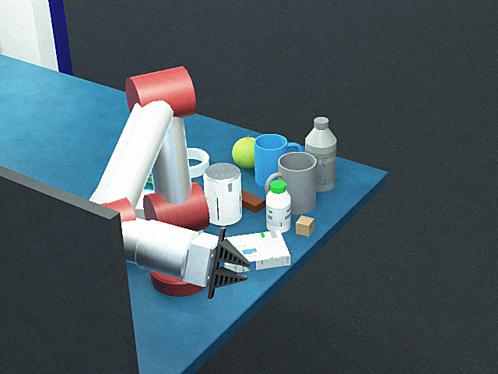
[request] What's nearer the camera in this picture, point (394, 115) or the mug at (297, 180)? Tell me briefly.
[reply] Closer: the mug at (297, 180)
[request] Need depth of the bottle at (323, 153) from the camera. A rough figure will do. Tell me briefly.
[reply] Roughly 1.9 m.
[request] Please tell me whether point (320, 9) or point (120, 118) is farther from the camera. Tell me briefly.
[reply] That would be point (320, 9).
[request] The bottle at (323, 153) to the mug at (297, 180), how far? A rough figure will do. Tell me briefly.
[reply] They're about 0.1 m apart.
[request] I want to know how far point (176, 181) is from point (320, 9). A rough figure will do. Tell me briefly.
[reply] 3.9 m
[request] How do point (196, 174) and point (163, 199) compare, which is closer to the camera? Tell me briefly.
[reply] Point (163, 199), it seems.
